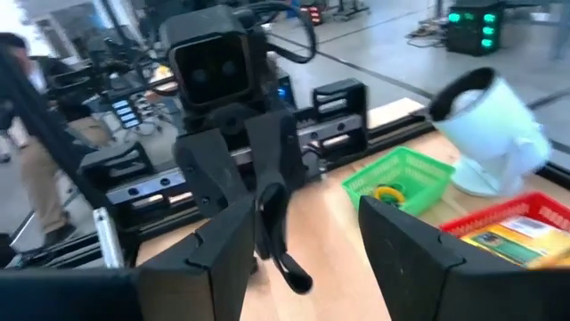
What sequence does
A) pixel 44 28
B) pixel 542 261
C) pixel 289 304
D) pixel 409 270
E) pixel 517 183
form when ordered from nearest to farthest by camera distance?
pixel 409 270
pixel 542 261
pixel 289 304
pixel 517 183
pixel 44 28

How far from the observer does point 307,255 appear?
1.520ft

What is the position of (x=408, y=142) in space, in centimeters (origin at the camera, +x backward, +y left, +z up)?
(-64.8, -28.0, 3.8)

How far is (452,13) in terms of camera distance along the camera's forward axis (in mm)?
3141

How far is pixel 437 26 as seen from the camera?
3.819m

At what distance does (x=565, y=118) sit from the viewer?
1845 millimetres

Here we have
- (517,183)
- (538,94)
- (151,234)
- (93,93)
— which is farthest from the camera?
(538,94)

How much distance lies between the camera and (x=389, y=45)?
4046 mm

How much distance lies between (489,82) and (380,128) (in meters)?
0.281

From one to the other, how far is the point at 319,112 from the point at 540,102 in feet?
8.615

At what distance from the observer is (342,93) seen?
0.195m

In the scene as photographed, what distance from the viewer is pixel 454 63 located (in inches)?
118.47

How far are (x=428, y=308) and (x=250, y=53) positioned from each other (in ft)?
0.507

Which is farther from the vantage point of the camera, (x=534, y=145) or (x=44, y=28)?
(x=44, y=28)

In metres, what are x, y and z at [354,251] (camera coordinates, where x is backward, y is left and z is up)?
(-0.448, -0.110, -0.142)

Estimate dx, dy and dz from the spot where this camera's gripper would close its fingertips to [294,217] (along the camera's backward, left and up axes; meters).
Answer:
(-0.433, -0.009, -0.090)

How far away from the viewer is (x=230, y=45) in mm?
165

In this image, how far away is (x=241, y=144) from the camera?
0.193 meters

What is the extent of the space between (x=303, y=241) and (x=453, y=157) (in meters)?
0.343

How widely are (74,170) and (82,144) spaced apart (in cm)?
4.8

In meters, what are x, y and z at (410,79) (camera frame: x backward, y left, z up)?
(-2.952, -1.295, 0.813)

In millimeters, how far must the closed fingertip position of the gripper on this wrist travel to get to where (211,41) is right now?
110

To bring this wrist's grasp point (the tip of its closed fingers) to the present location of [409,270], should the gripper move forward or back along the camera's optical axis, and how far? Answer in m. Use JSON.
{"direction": "back", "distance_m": 0.035}

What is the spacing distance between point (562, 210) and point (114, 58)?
7.228 ft

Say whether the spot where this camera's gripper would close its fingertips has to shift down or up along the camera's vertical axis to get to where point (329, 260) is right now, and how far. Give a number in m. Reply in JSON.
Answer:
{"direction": "down", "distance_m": 0.138}

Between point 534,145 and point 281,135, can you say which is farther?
point 534,145

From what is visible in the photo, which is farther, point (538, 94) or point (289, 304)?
point (538, 94)
